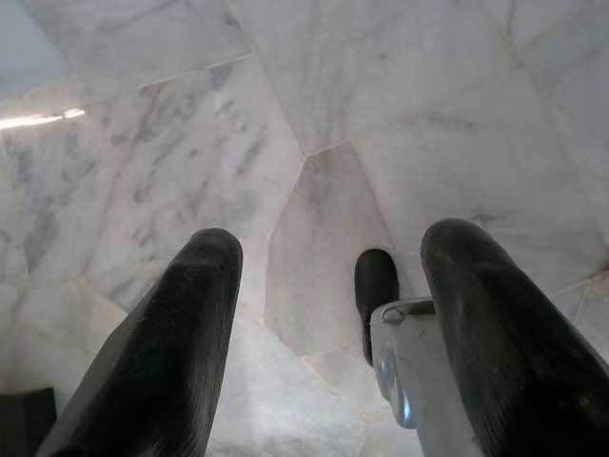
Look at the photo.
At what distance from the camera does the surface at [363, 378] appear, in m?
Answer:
0.642 meters.
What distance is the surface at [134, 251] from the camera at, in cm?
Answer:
69.0 centimeters.
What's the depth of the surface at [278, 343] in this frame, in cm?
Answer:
65.8 centimeters.
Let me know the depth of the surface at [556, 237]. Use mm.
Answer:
629 millimeters.
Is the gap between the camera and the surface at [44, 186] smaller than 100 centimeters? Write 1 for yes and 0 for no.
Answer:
1
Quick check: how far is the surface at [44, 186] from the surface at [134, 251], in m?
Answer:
0.215 meters.
